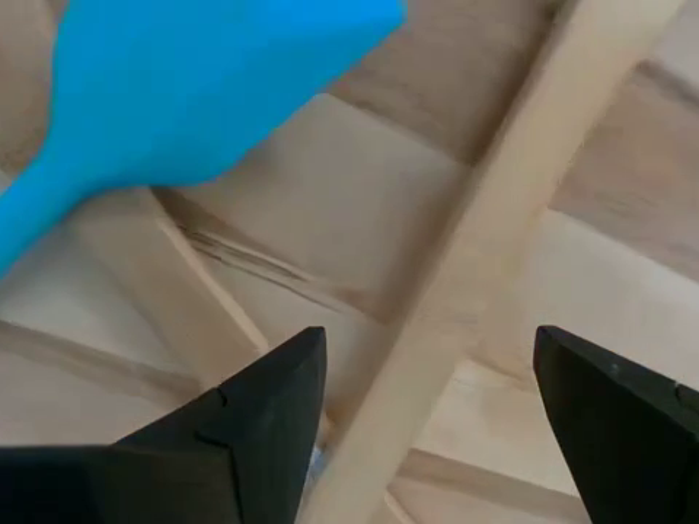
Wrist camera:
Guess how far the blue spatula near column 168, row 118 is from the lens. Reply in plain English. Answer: The camera depth at the blue spatula near column 168, row 118 is 9.6 cm.
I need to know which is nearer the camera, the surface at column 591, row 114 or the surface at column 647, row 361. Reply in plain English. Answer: Checking the surface at column 591, row 114 against the surface at column 647, row 361, the one with less depth is the surface at column 591, row 114.
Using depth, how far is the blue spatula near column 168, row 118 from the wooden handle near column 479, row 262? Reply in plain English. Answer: The vector from the blue spatula near column 168, row 118 to the wooden handle near column 479, row 262 has a length of 8.5 cm.
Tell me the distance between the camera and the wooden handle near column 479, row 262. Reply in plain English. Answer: The range from the camera to the wooden handle near column 479, row 262 is 13.1 cm.
